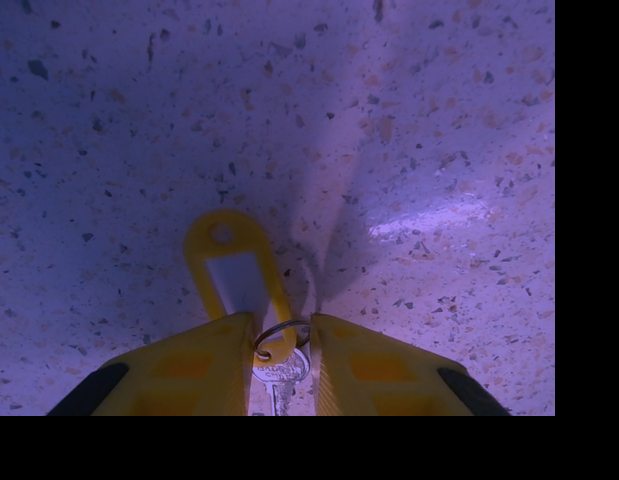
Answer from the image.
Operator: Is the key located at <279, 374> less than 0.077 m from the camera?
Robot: Nope.
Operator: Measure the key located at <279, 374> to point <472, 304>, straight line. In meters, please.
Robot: Around 0.060 m.
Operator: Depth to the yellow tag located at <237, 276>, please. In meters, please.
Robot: Around 0.087 m.
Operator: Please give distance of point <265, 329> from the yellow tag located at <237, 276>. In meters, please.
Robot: Around 0.018 m.
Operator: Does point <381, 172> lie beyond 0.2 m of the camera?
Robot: Nope.
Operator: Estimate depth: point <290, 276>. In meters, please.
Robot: Around 0.091 m.
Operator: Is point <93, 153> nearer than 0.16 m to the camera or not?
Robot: Yep.
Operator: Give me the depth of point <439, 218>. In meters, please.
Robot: Around 0.086 m.
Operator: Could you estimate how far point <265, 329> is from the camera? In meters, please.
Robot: Around 0.092 m.
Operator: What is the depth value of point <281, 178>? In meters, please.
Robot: Around 0.081 m.
